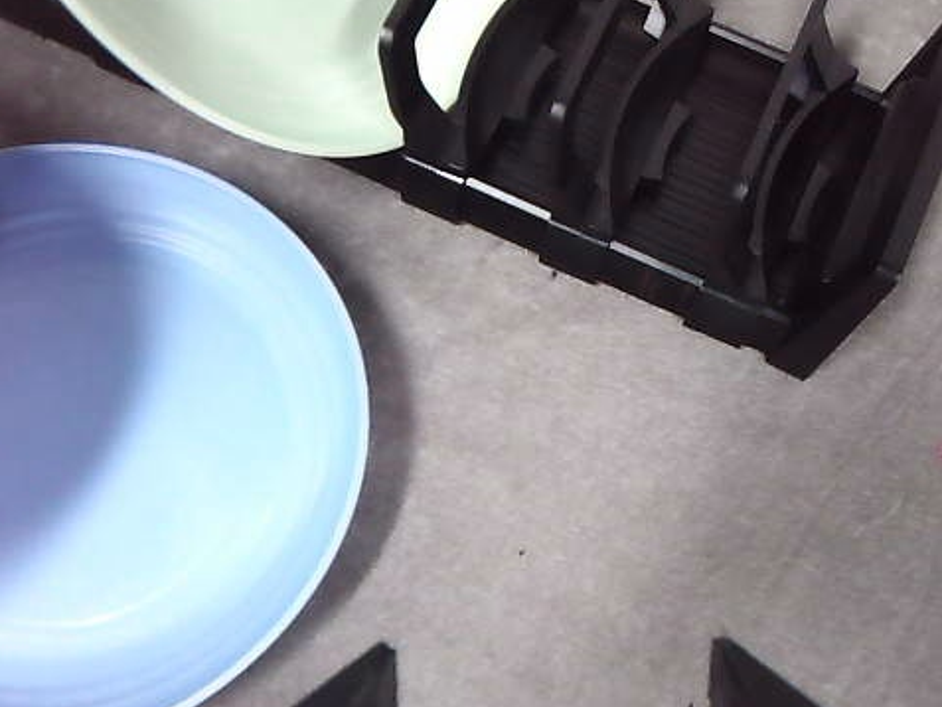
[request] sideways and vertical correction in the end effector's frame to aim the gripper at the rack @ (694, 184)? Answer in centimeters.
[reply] right by 5.4 centimetres / up by 4.6 centimetres
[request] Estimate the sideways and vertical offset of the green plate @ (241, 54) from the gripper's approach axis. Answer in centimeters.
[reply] left by 10.0 centimetres / up by 8.9 centimetres
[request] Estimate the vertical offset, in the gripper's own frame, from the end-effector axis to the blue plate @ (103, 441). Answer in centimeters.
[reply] down by 3.0 centimetres
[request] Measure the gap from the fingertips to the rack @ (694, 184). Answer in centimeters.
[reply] ~25.6 centimetres
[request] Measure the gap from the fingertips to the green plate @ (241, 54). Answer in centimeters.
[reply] ~25.2 centimetres
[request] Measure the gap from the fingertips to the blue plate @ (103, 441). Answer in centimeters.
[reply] ~23.1 centimetres
